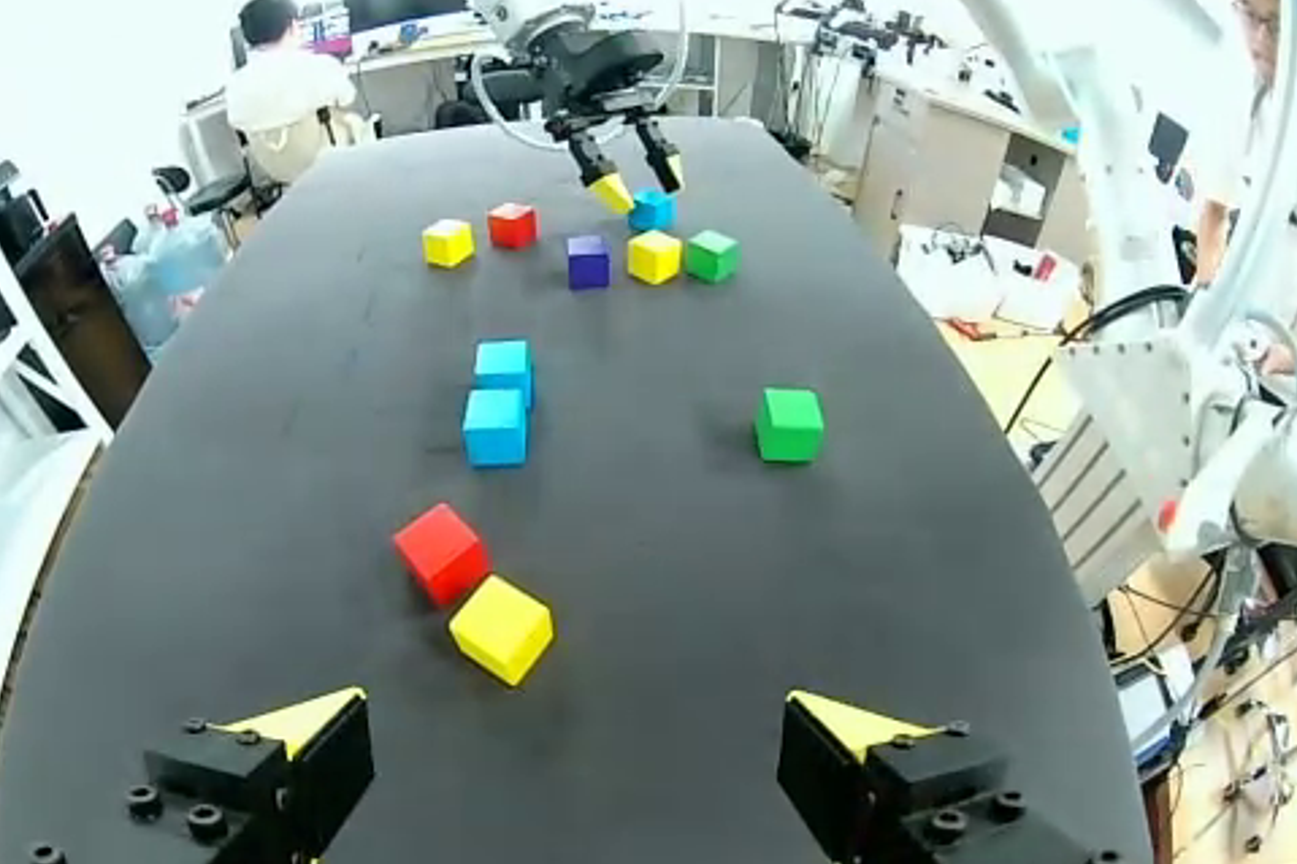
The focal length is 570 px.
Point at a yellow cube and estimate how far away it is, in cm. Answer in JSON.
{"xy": [502, 627], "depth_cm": 22.9}
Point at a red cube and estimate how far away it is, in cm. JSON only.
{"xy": [442, 548], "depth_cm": 25.6}
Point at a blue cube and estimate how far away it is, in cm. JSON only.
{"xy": [496, 418], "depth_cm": 30.2}
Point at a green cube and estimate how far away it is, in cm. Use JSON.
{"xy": [792, 418], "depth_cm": 29.5}
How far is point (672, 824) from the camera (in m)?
0.202
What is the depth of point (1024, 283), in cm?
152.6
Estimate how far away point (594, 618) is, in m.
0.261
